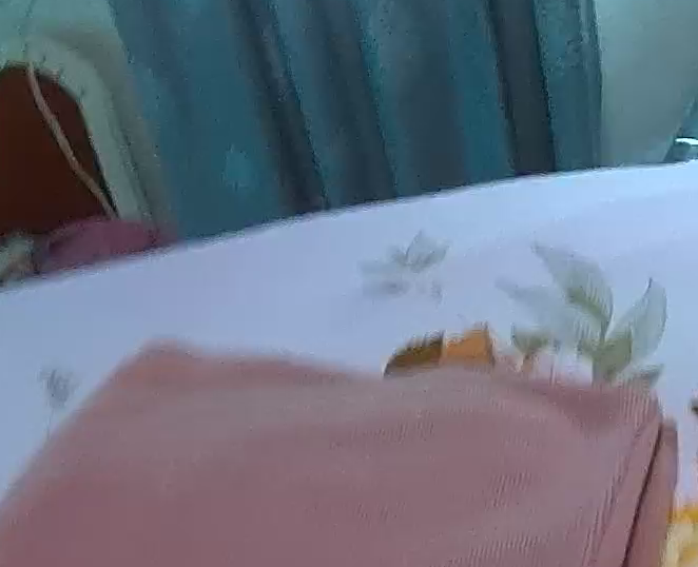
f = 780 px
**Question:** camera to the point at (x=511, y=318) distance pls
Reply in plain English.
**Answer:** Judging by eye, the point at (x=511, y=318) is 39cm from the camera.

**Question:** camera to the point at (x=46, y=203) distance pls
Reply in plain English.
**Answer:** Judging by eye, the point at (x=46, y=203) is 168cm from the camera.

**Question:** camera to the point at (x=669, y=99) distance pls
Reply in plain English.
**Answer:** Judging by eye, the point at (x=669, y=99) is 125cm from the camera.

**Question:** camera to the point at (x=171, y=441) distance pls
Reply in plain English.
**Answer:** Judging by eye, the point at (x=171, y=441) is 28cm from the camera.

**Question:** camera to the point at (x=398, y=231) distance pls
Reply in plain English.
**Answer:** Judging by eye, the point at (x=398, y=231) is 51cm from the camera.

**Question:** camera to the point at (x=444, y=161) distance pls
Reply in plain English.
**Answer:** Judging by eye, the point at (x=444, y=161) is 137cm from the camera.

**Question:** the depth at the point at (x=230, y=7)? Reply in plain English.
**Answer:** Seen from the camera, the point at (x=230, y=7) lies at a depth of 133cm.

